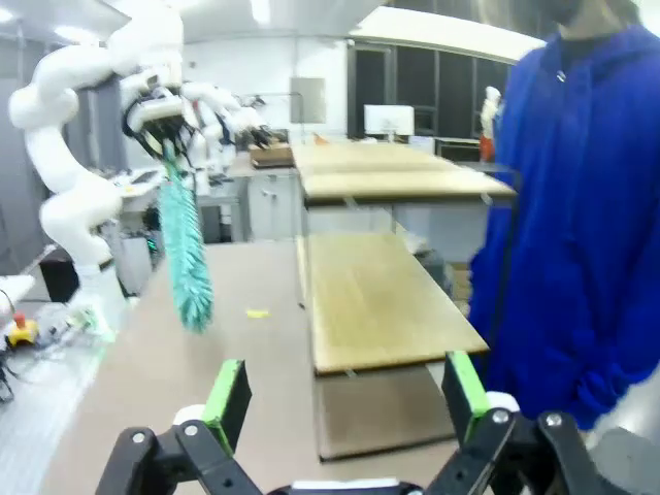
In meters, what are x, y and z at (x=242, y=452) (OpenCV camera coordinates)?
(-0.119, 0.268, 0.448)

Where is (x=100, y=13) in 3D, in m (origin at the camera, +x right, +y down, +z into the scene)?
(-2.518, -2.650, 2.879)

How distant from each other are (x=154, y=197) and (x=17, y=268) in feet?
8.934

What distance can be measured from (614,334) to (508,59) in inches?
298.29

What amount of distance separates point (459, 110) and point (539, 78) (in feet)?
23.023

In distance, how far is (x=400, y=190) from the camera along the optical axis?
31.7cm

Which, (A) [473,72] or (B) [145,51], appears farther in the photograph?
(A) [473,72]

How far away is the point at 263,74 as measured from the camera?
5874 millimetres

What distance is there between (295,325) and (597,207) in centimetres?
58.3

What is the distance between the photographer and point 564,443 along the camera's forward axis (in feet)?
0.242

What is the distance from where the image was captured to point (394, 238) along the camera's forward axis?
72.3 centimetres

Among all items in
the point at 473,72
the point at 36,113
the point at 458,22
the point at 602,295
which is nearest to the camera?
the point at 602,295

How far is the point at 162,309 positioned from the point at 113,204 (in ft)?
1.201

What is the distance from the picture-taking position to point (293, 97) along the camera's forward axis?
6.154m

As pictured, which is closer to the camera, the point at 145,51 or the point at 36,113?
the point at 145,51

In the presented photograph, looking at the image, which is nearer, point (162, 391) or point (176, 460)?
point (176, 460)

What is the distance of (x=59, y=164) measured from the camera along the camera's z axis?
2.537ft

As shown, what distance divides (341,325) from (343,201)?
0.197 metres

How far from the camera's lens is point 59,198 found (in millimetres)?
738

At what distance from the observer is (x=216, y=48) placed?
17.904 ft

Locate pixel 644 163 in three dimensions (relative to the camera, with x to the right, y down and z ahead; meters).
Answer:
(0.406, -0.119, 0.345)

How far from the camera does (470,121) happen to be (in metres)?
6.768

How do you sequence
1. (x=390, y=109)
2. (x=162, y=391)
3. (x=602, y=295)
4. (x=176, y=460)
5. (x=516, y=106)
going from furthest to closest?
(x=390, y=109) → (x=516, y=106) → (x=162, y=391) → (x=602, y=295) → (x=176, y=460)
